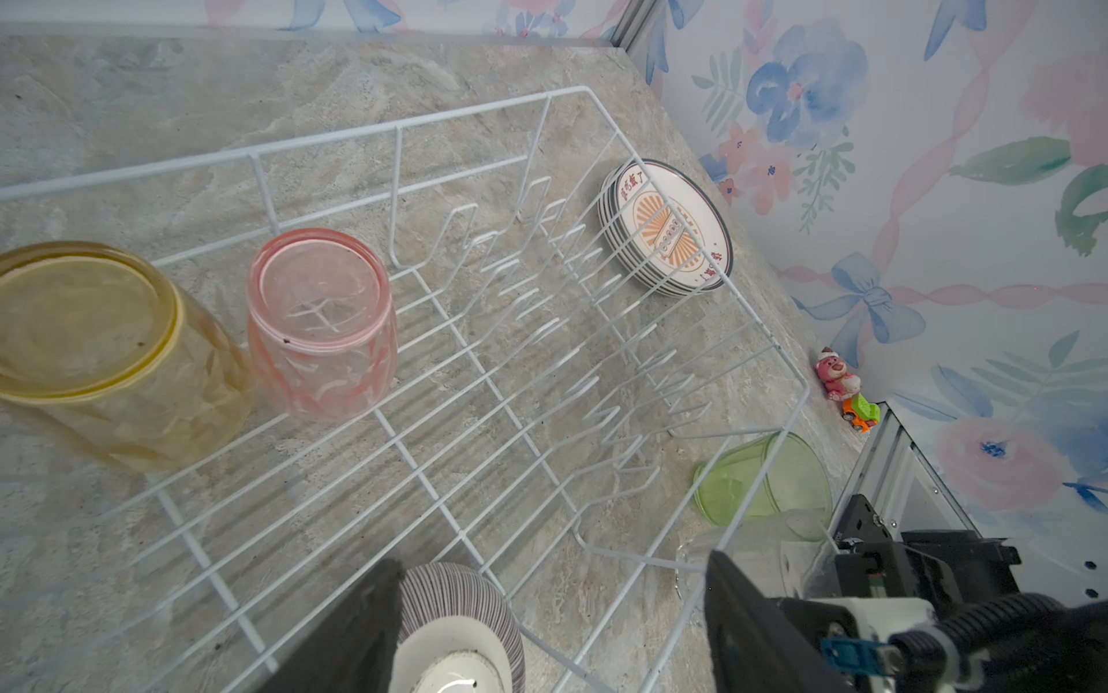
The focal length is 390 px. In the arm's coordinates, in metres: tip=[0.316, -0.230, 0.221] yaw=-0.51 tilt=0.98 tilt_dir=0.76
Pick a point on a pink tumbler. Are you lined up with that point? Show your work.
Pink tumbler: pixel (317, 284)
Going straight down, the gripper lands at: (435, 568)
Error right in the image ≈ -0.080 m
Error up in the image ≈ 0.119 m
Image right, in the arm's axes = (cos(yaw), sin(yaw)) = (cos(-0.51), sin(-0.51)) = (0.873, -0.488)
Image up, in the arm's axes = (-sin(yaw), cos(yaw)) = (0.488, 0.873)
Move = error right * image right + error up * image up = -0.080 * (0.873, -0.488) + 0.119 * (0.488, 0.873) = (-0.012, 0.143) m
New position = tip + move = (0.316, -0.230) + (-0.012, 0.143) = (0.304, -0.087) m
Distance to move = sqrt((-0.012)^2 + 0.143^2) = 0.144 m
Lined up (within 0.02 m)? 0.144 >= 0.02, so no
